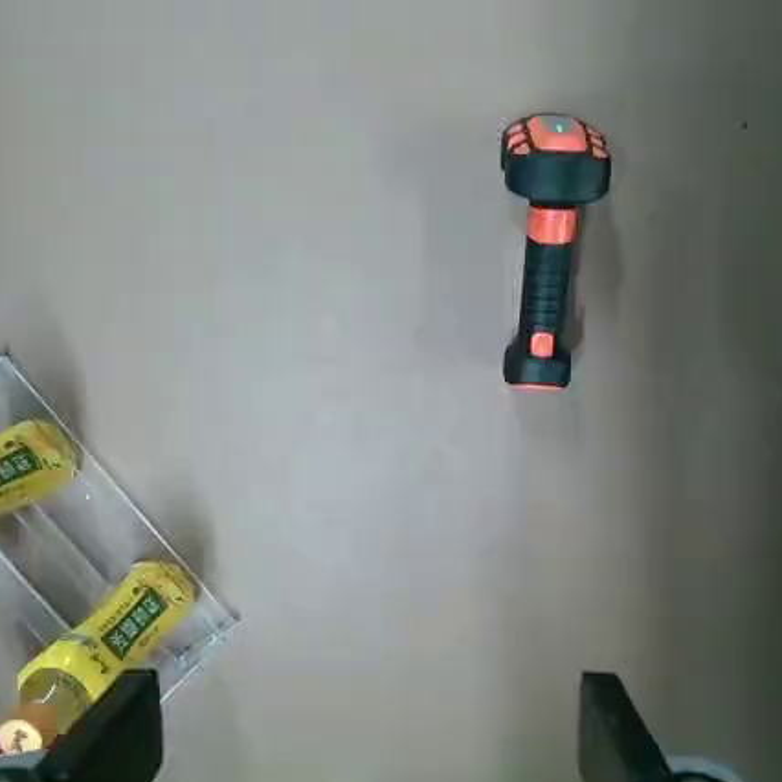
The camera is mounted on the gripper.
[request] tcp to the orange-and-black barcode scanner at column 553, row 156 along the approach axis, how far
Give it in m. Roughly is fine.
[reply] 0.32 m
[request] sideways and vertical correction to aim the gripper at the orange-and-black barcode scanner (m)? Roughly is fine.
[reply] right: 0.09 m, then up: 0.20 m
